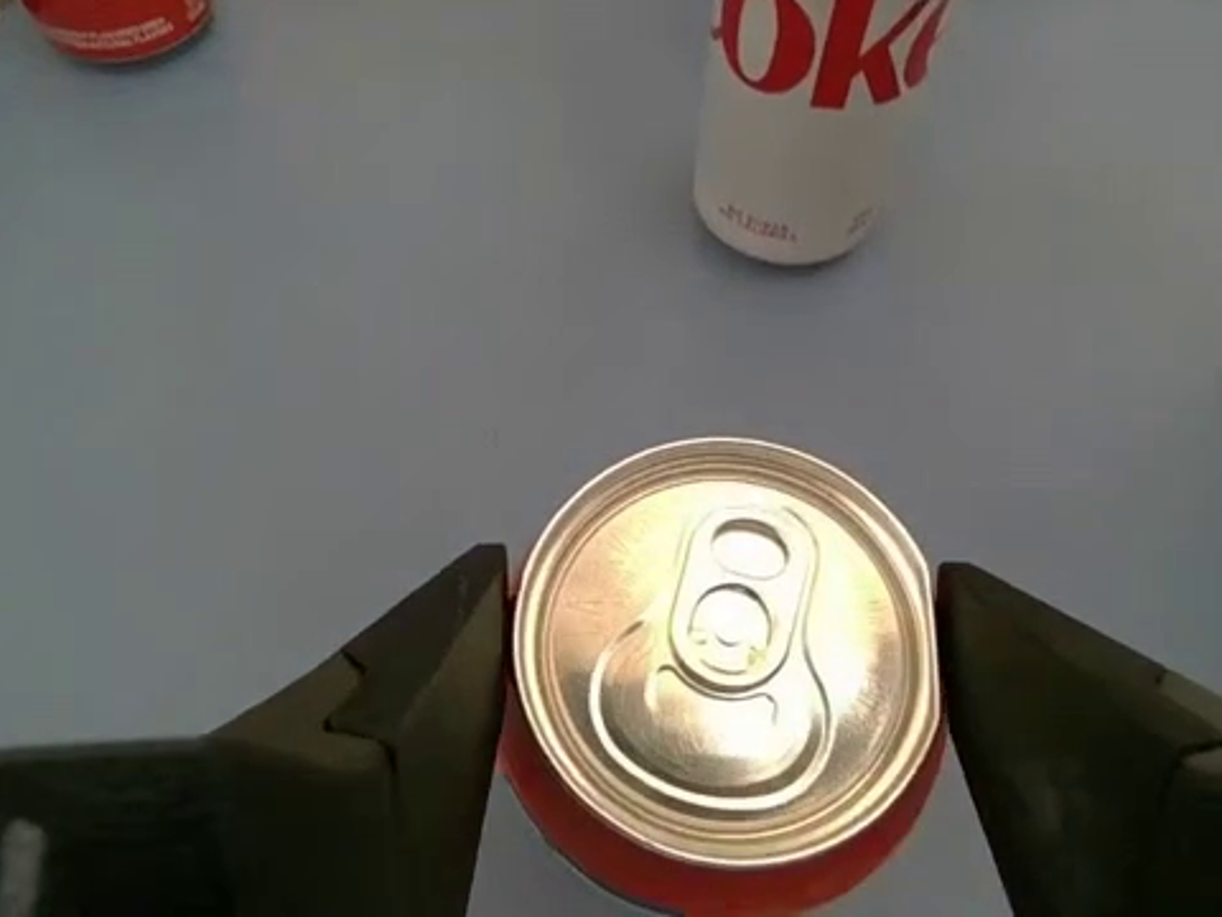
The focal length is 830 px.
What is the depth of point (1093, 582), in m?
0.235
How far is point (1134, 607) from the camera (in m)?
0.232
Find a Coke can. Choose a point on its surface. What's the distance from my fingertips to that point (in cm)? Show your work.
Where the fingertips would meet: pixel (734, 603), depth ≈ 10.9 cm
Coke can: pixel (815, 62), depth ≈ 21.7 cm
Forward = object depth − fingertip depth = 21.7 − 10.9 = 10.8 cm
Right of the fingertips ≈ 3.2 cm
Down from the fingertips ≈ -12.4 cm
Straight-line distance = √(forward² + right² + down²) = √(10.8² + 3.2² + (-12.4)²) = 16.8 cm
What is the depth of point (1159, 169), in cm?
31.1
